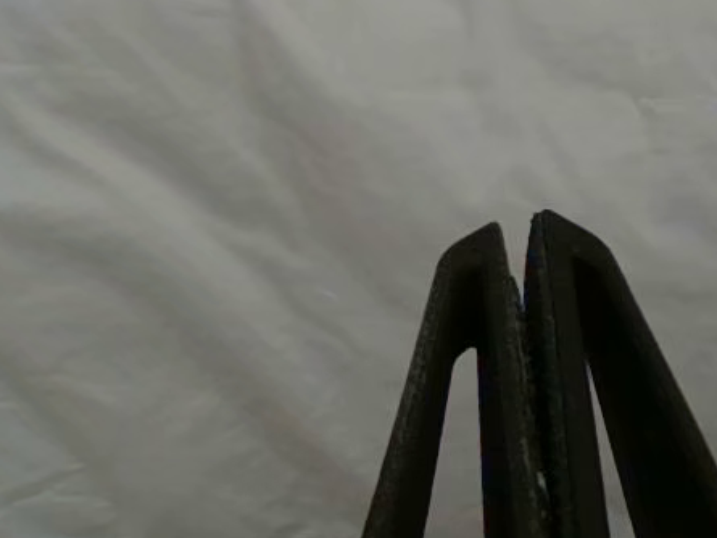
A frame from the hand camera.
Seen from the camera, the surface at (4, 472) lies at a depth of 23 inches.
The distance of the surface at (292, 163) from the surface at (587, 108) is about 6 inches.
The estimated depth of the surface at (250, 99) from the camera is 20 inches.
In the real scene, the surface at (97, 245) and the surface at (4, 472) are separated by 6 inches, point to point.
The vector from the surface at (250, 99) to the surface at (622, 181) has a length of 7 inches.
